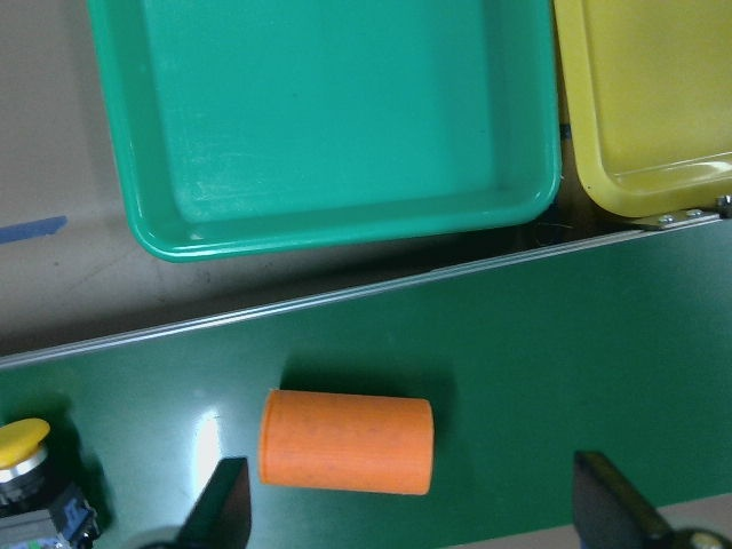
The yellow cap at (x=21, y=437) lies ahead of the gripper tips, along the gripper axis, by 9.6 cm.
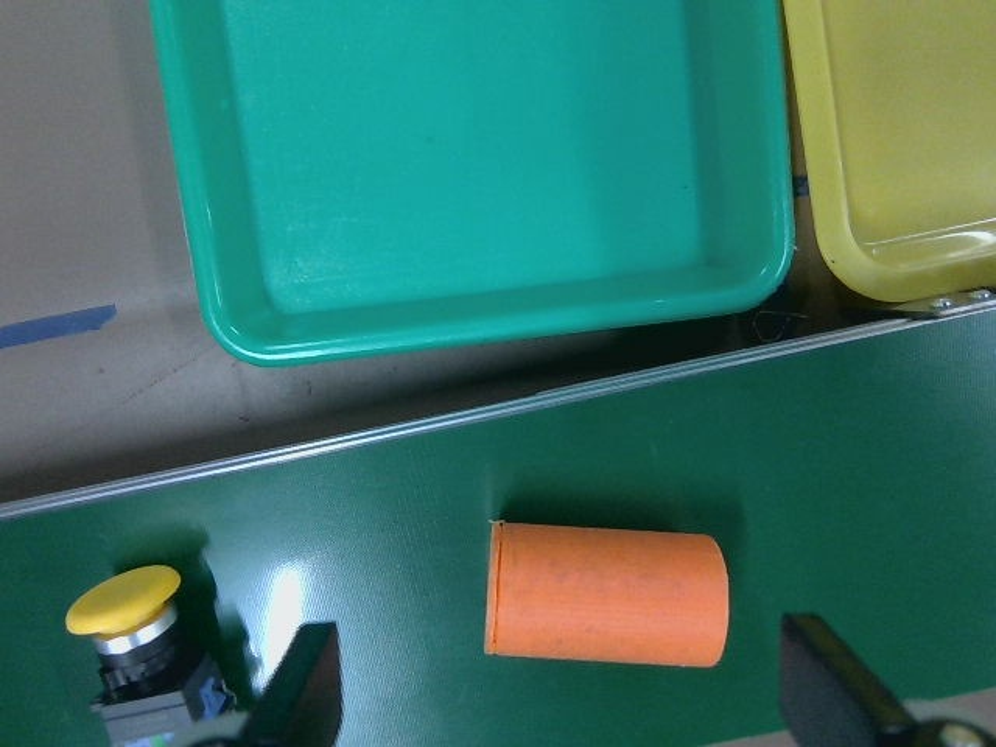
The yellow cap at (x=129, y=599) lies ahead of the gripper tips, along the gripper axis, by 9.5 cm.
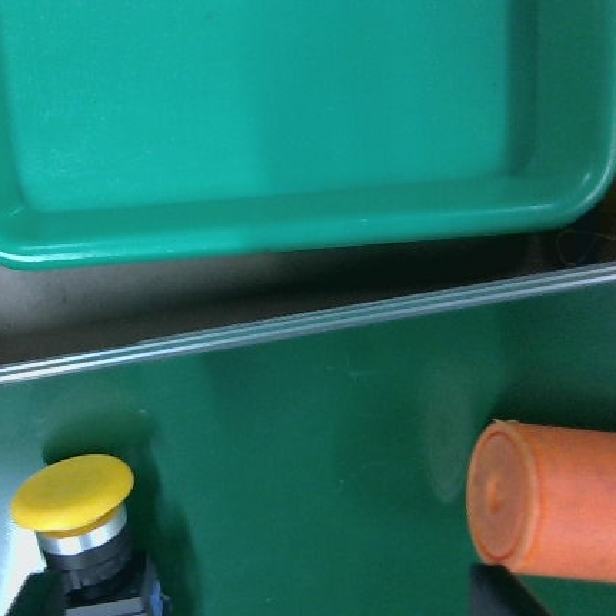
The yellow cap at (x=69, y=496) lies ahead of the gripper tips, along the gripper axis, by 4.9 cm.
